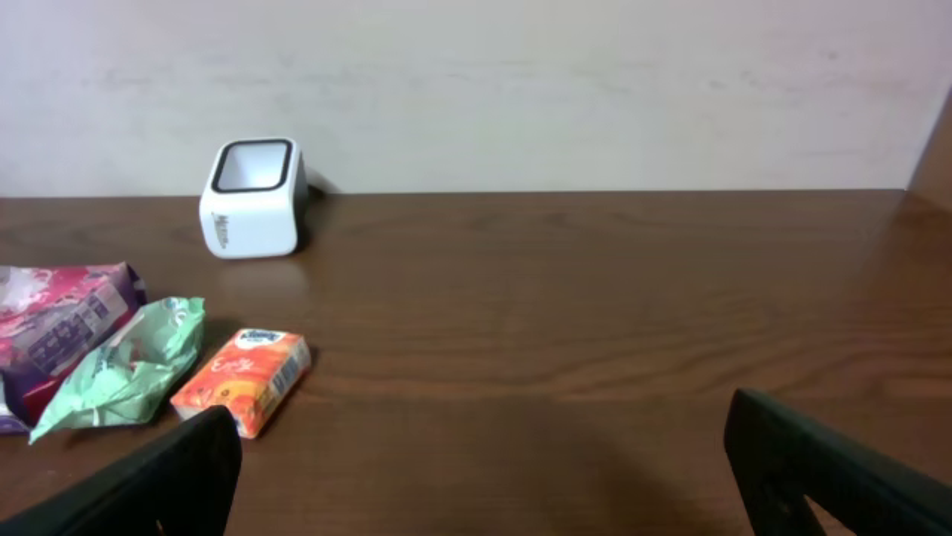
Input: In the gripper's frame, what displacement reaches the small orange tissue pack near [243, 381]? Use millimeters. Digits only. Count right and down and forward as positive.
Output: (-141, 116, 166)
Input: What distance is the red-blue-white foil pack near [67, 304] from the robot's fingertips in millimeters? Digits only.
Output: 353
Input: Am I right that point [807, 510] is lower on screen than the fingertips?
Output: yes
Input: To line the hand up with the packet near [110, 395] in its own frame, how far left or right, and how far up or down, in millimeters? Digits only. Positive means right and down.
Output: (-212, 114)
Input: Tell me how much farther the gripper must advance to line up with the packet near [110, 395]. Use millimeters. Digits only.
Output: 149
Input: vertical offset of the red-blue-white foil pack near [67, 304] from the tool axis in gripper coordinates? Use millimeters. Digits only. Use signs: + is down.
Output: 85
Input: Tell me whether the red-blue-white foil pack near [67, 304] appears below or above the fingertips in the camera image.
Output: above
